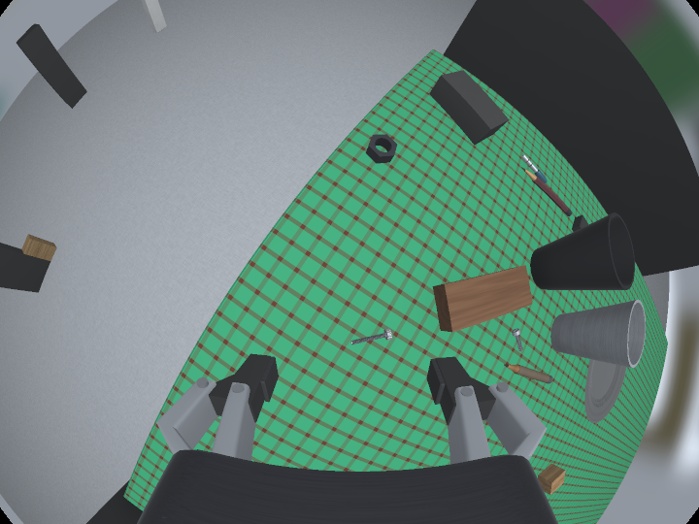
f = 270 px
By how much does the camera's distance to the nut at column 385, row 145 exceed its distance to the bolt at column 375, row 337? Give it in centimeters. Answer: Roughly 3.4 centimetres.
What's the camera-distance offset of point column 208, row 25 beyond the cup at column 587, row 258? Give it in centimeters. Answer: Something like 108.3 centimetres.
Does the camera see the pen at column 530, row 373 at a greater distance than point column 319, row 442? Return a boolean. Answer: true
